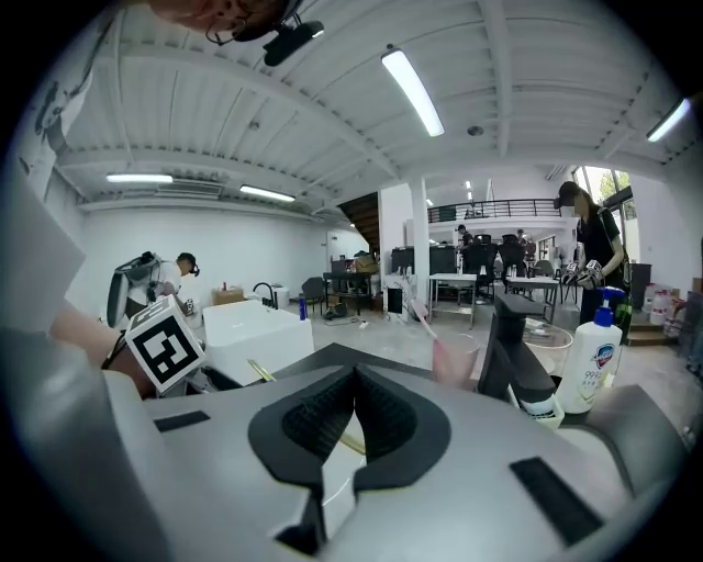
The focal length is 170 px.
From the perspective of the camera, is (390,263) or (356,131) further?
(390,263)

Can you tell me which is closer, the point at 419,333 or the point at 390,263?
the point at 419,333

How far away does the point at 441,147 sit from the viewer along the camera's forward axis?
7.444ft

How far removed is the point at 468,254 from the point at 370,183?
8.599 feet

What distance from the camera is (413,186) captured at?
9.770ft

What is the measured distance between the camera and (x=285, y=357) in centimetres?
126.3

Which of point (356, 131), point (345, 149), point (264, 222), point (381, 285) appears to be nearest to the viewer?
point (356, 131)

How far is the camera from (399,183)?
3238 millimetres

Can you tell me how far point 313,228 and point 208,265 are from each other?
142.90 inches

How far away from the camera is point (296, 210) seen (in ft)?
16.48

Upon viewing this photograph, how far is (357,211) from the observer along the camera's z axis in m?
4.84

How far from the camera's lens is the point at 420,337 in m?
2.34

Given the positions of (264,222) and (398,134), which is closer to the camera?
(398,134)

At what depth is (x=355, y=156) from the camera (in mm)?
2712

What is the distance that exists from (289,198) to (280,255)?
2076 millimetres

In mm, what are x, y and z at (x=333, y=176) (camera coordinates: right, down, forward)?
(-479, -2390, 3390)

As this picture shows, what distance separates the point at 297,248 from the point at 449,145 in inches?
198.02

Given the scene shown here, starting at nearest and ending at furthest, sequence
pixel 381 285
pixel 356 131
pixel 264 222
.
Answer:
pixel 356 131, pixel 381 285, pixel 264 222

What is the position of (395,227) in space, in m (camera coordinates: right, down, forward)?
(1.103, -1.430, 4.241)

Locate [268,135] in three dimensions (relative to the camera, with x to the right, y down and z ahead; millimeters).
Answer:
(-1316, -2239, 1891)

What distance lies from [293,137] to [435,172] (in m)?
2.61

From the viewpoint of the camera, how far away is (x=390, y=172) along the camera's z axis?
115.30 inches

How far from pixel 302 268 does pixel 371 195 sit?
129.60 inches
